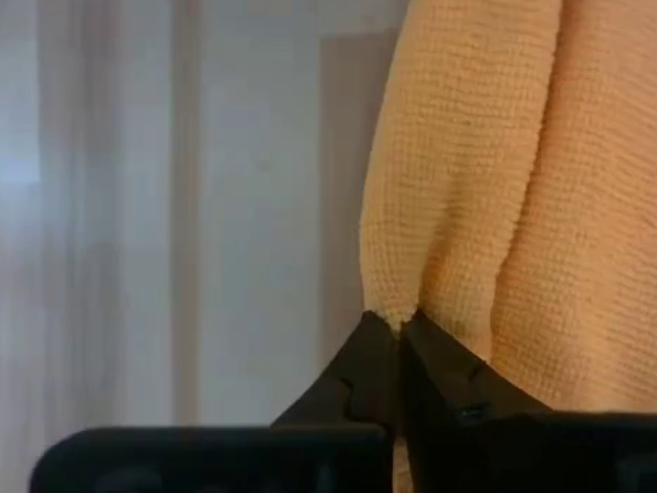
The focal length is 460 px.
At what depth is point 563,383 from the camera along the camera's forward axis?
0.102 m

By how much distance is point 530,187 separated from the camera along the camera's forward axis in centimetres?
10.6

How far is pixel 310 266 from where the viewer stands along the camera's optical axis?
117 mm

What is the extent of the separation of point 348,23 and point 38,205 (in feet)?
0.326

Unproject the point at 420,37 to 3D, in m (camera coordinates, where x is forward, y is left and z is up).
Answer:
(0.102, -0.021, 0.047)

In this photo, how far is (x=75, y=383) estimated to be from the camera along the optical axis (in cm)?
13.0

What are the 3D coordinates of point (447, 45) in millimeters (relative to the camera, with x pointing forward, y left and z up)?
(100, -26, 44)

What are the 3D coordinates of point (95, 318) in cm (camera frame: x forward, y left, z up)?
(12.8, 6.5, -2.0)

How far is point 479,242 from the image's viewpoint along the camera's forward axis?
0.103 metres

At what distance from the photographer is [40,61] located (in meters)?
0.131

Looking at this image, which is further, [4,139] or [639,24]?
[4,139]

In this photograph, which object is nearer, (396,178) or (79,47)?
(396,178)

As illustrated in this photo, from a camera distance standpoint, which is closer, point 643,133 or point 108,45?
point 643,133

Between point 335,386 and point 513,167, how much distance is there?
6.6cm

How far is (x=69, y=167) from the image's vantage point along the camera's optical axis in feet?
0.425

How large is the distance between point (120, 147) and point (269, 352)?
0.226ft

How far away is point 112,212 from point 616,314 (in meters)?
0.131

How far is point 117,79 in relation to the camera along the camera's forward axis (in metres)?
0.126

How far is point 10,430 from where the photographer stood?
134 millimetres

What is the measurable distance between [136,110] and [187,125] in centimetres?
1.6

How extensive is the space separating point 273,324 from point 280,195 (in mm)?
33
